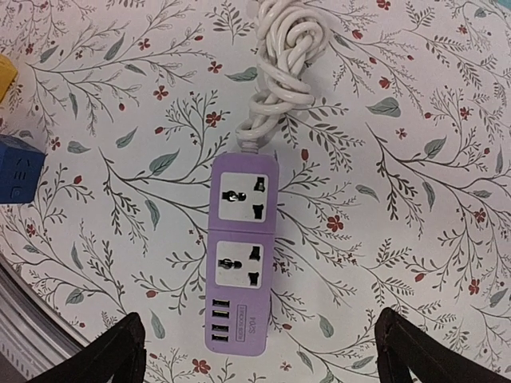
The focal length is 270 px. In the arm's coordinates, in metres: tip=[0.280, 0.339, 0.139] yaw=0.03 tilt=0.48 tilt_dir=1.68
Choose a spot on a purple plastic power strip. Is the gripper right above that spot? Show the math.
Purple plastic power strip: pixel (241, 247)
Where the gripper would land: (265, 269)
Gap right in the picture ≈ -0.017 m
Gap up in the picture ≈ 0.017 m
Picture right, in the arm's axes = (cos(yaw), sin(yaw)) = (cos(0.03), sin(0.03)) = (1.000, 0.030)
Picture up, in the arm's axes = (-sin(yaw), cos(yaw)) = (-0.030, 1.000)
Move = gap right × picture right + gap up × picture up = -0.017 × (1.000, 0.030) + 0.017 × (-0.030, 1.000) = (-0.018, 0.016) m
New position = tip + move = (0.280, 0.339) + (-0.018, 0.016) = (0.262, 0.355) m
Distance to move = √((-0.018)² + 0.016²) = 0.024 m
Lined up (within 0.02 m)? 0.024 ≥ 0.02, so no
